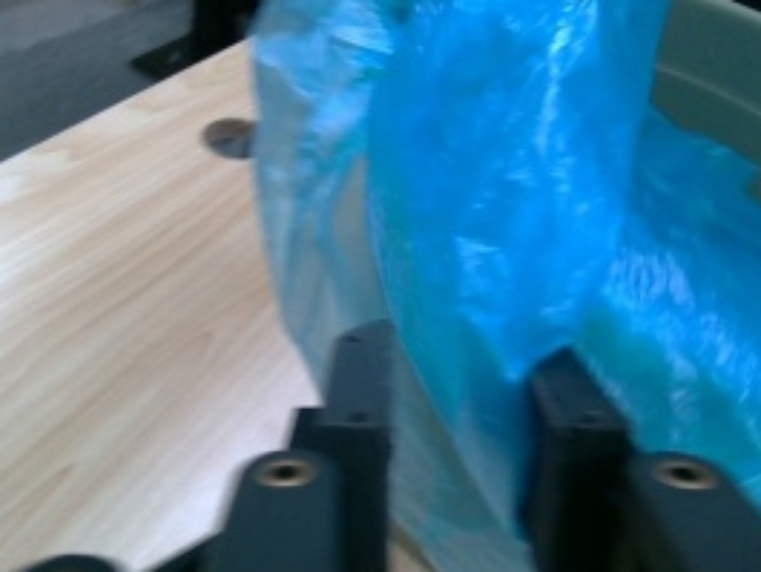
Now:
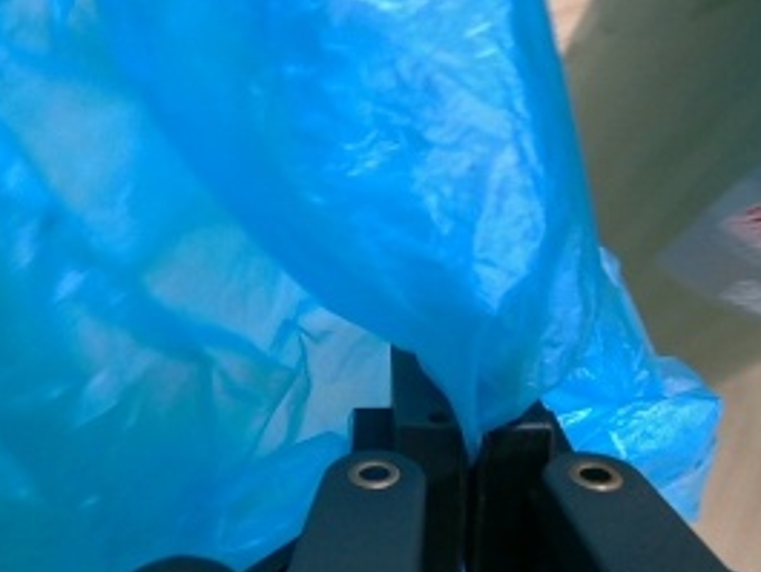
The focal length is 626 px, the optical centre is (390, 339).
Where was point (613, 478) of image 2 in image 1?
on the gripper
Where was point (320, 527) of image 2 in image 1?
on the gripper
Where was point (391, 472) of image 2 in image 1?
on the gripper
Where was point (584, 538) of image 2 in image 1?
on the gripper
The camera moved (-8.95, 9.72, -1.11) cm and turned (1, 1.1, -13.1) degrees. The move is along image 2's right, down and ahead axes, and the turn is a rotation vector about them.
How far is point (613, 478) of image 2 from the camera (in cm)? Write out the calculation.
Match in image 1: it moves with the camera, so can't triangulate
Estimated depth: about 7.3 cm
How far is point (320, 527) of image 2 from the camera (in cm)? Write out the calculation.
Match in image 1: it moves with the camera, so can't triangulate
Estimated depth: about 6.4 cm
